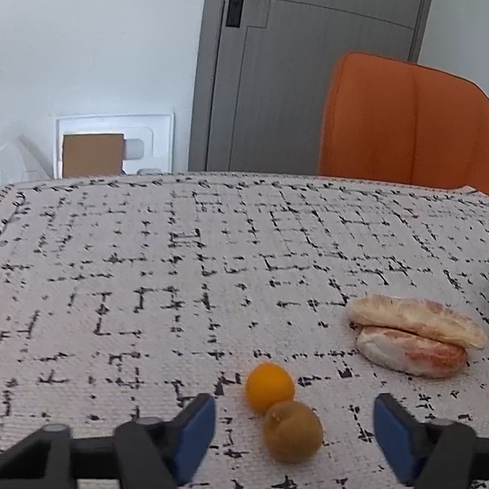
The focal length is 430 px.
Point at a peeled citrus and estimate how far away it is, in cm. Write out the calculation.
Pixel: (270, 385)
Edge pixels: (246, 397), (289, 374)
Span in pixels = √((289 - 246)² + (397 - 374)²) = 49 px
True span ≈ 2.3 cm
Distance from the camera = focal length · true span / span in pixels = 430 · 2.3 / 49 = 20.2 cm
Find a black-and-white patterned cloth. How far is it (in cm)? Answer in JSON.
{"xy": [89, 305], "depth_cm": 24.1}
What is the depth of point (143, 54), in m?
1.287
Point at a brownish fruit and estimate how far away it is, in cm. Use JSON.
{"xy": [293, 432], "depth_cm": 17.5}
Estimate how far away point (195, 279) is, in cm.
28.1
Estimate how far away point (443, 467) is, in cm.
7.7
